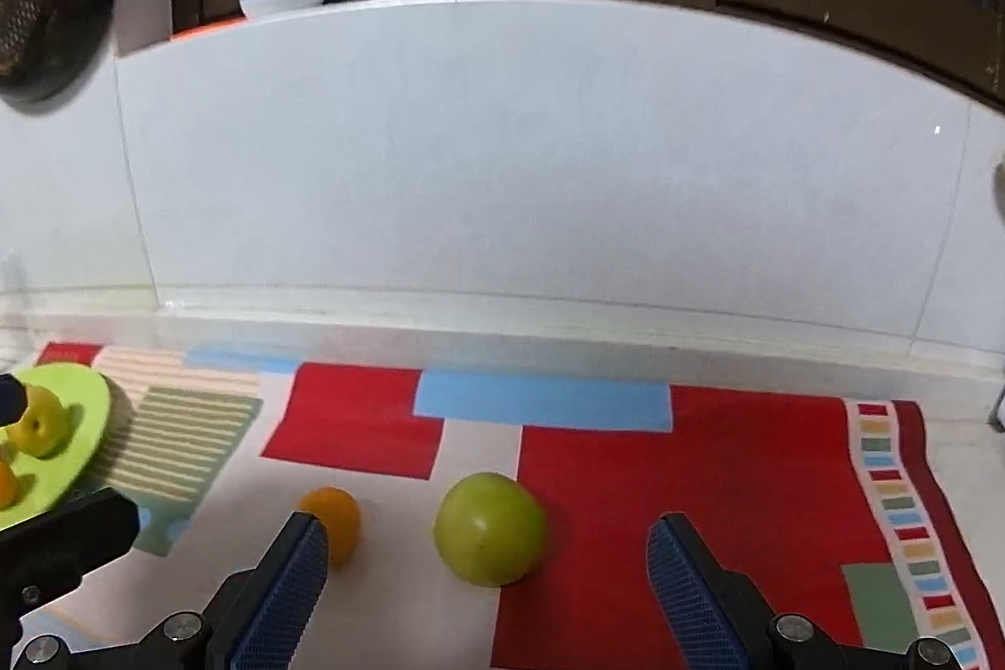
Test: the apple at (488, 529) width greater than 9 cm? Yes or no? -> No.
Estimate the true distance between the apple at (488, 529) and the white tiled backsplash at (522, 167). -> Approximately 19.9 cm.
